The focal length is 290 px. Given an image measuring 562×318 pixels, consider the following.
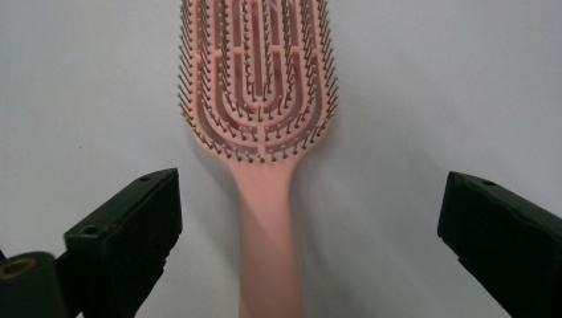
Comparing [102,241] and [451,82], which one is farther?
[451,82]

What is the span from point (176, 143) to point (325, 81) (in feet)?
0.259

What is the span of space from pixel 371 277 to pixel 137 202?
0.109m

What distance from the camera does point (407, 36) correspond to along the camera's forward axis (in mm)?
156

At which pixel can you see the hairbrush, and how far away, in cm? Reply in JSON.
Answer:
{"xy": [259, 100], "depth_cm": 13.2}

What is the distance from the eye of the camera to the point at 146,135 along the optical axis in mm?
142

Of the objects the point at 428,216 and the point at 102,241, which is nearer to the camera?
the point at 102,241

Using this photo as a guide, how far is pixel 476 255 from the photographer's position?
7.7cm

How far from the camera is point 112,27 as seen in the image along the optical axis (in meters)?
0.153

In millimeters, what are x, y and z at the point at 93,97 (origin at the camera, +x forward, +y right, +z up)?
(145, -95, 31)

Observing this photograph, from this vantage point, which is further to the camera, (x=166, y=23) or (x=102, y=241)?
(x=166, y=23)

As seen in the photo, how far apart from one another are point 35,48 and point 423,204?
213 mm

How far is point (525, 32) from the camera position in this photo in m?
0.159

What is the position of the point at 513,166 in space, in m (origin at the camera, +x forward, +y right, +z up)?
(0.144, 0.117, -0.004)

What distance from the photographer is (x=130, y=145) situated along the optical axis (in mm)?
141

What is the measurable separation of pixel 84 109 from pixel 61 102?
0.040 ft

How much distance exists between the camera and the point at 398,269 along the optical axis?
0.133 meters

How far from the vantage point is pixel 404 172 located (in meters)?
0.142
